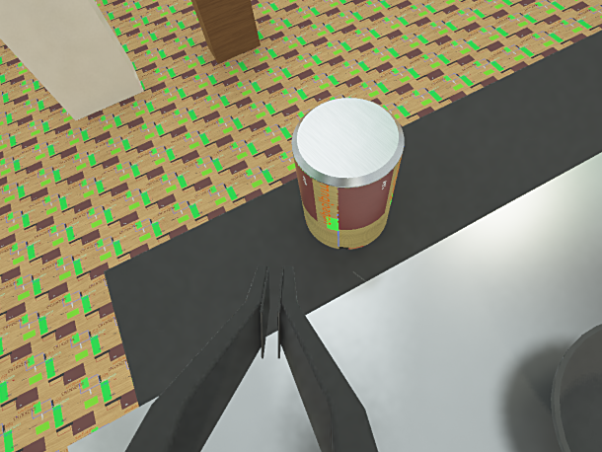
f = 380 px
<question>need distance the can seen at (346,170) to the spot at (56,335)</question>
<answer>54.6 inches</answer>
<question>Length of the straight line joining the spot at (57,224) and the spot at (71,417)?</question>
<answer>28.0 inches</answer>
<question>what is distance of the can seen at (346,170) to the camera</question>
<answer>9.2 inches</answer>
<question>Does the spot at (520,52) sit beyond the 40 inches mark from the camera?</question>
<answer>yes</answer>
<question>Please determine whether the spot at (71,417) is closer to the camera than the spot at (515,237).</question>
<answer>no</answer>
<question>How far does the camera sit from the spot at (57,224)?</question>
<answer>57.3 inches</answer>
